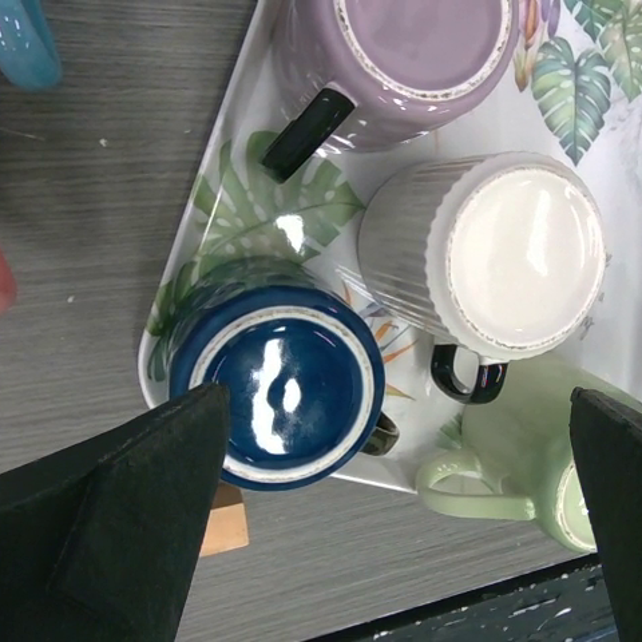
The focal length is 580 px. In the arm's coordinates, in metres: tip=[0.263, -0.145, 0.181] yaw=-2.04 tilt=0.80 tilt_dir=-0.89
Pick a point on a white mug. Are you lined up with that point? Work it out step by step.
White mug: at (480, 246)
Where the gripper would land, going straight down: (323, 342)
Error right in the picture ≈ 0.058 m
Error up in the picture ≈ 0.036 m
Picture right, in the arm's axes = (cos(yaw), sin(yaw)) = (cos(-2.04), sin(-2.04)) = (-0.452, -0.892)
Picture up, in the arm's axes = (-sin(yaw), cos(yaw)) = (0.892, -0.452)
Move = error right · picture right + error up · picture up = 0.058 · (-0.452, -0.892) + 0.036 · (0.892, -0.452) = (0.006, -0.068) m
Goal = tip + move = (0.263, -0.145) + (0.006, -0.068) = (0.269, -0.213) m
Distance to move = √(0.006² + (-0.068)²) = 0.068 m
Lined up (within 0.02 m)? 0.068 ≥ 0.02, so no
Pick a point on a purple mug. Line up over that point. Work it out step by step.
Purple mug: at (389, 66)
Where the gripper would land, going straight down: (323, 342)
Error right in the picture ≈ 0.025 m
Error up in the picture ≈ 0.100 m
Picture right, in the arm's axes = (cos(yaw), sin(yaw)) = (cos(-2.04), sin(-2.04)) = (-0.452, -0.892)
Picture up, in the arm's axes = (-sin(yaw), cos(yaw)) = (0.892, -0.452)
Move = error right · picture right + error up · picture up = 0.025 · (-0.452, -0.892) + 0.100 · (0.892, -0.452) = (0.078, -0.068) m
Goal = tip + move = (0.263, -0.145) + (0.078, -0.068) = (0.341, -0.213) m
Distance to move = √(0.078² + (-0.068)²) = 0.103 m
Lined up already (within 0.02 m)? 0.103 ≥ 0.02, so no
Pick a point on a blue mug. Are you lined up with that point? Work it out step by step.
Blue mug: at (31, 70)
Where the gripper would land, going straight down: (323, 342)
Error right in the picture ≈ -0.089 m
Error up in the picture ≈ 0.091 m
Picture right, in the arm's axes = (cos(yaw), sin(yaw)) = (cos(-2.04), sin(-2.04)) = (-0.452, -0.892)
Picture up, in the arm's axes = (-sin(yaw), cos(yaw)) = (0.892, -0.452)
Move = error right · picture right + error up · picture up = -0.089 · (-0.452, -0.892) + 0.091 · (0.892, -0.452) = (0.121, 0.038) m
Goal = tip + move = (0.263, -0.145) + (0.121, 0.038) = (0.384, -0.107) m
Distance to move = √(0.121² + 0.038²) = 0.127 m
Lined up (within 0.02 m)? 0.127 ≥ 0.02, so no
